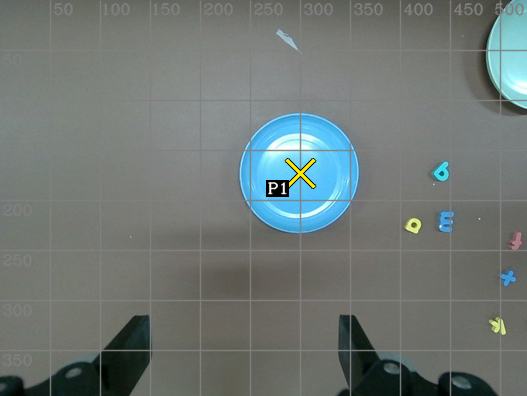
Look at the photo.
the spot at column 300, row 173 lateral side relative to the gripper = Right.
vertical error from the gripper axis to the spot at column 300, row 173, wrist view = 7.6 centimeters up.
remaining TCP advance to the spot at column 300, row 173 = 38.9 centimeters.
